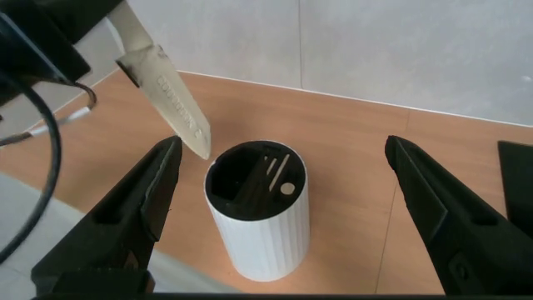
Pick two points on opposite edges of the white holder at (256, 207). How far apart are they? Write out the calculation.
Actual size: about 24.2 cm
Opposite edges: (253, 141), (261, 281)
Size in the image = sqrt((261 - 253)^2 + (281 - 141)^2) = 140 px
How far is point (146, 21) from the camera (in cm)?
90.5
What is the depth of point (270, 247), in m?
0.379
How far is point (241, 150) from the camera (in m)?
0.426
